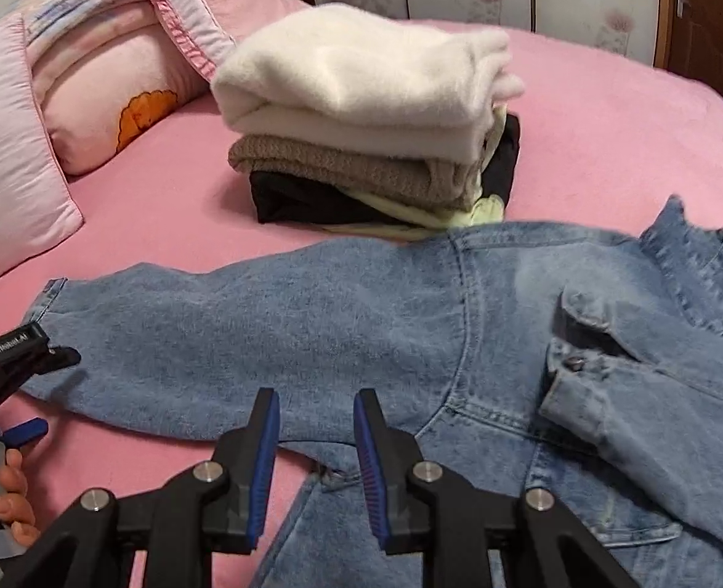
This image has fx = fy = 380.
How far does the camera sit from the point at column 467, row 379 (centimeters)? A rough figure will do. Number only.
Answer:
23
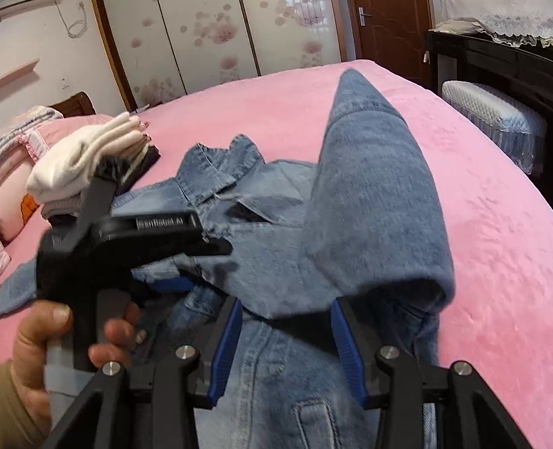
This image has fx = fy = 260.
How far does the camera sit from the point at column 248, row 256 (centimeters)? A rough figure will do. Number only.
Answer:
26
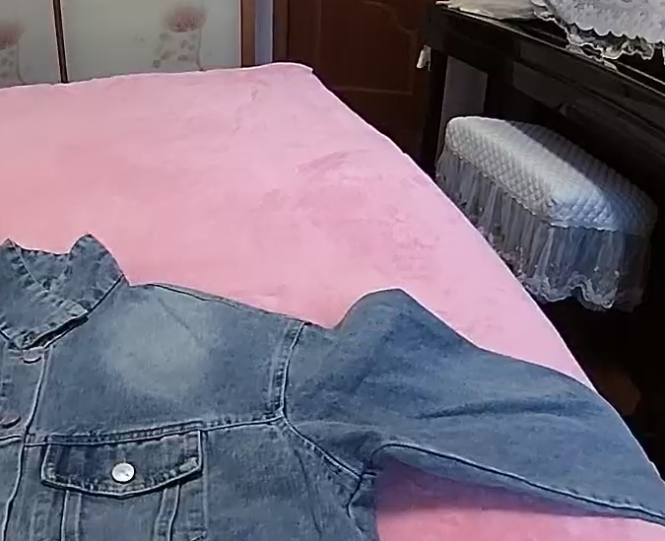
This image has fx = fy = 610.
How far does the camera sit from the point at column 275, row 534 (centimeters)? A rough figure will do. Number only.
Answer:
36
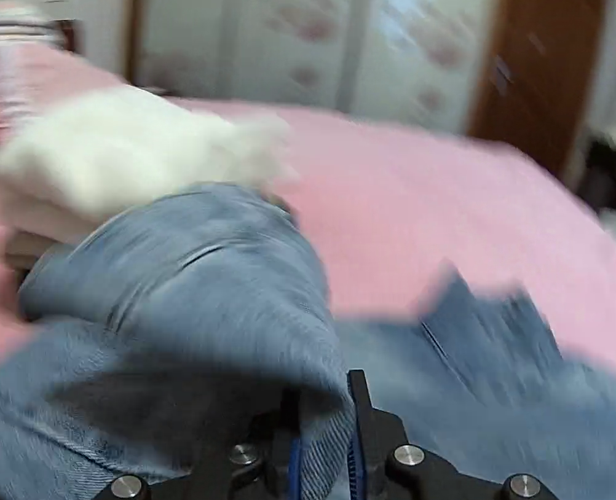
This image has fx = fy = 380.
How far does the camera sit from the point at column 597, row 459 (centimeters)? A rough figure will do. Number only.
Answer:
21
